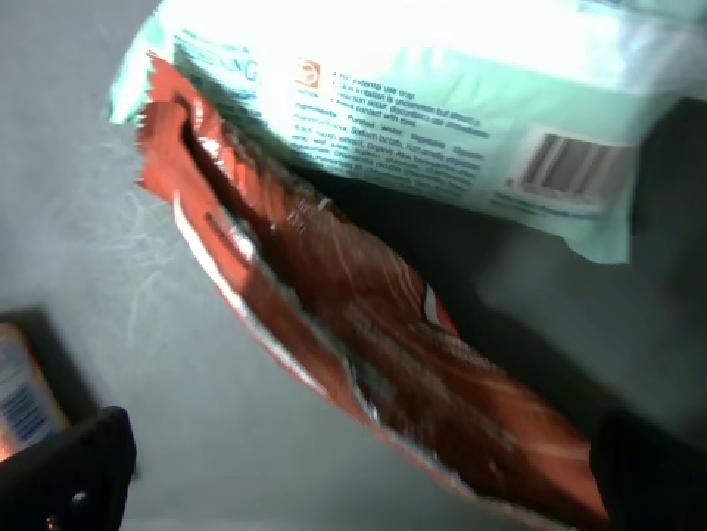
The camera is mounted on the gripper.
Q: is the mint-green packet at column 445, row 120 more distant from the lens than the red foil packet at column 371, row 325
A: No
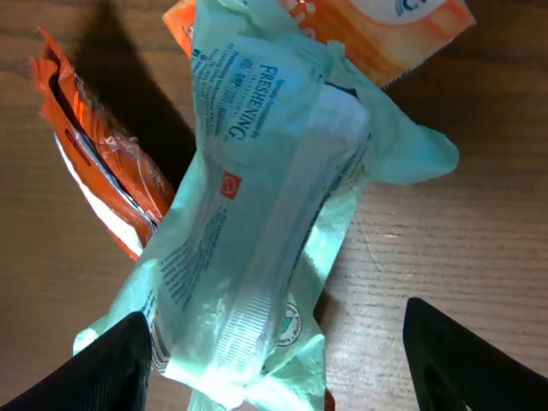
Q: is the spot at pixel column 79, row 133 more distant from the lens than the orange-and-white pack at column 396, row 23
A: Yes
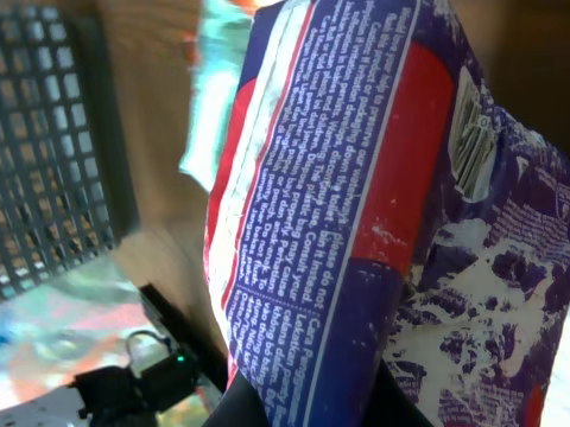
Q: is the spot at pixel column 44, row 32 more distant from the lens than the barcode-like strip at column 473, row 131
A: Yes
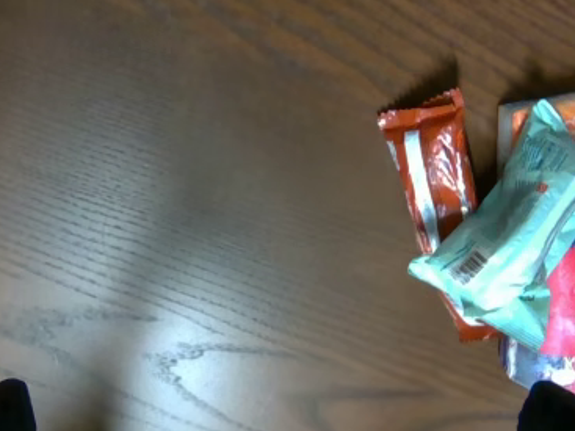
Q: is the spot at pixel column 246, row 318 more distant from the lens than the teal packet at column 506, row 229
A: Yes
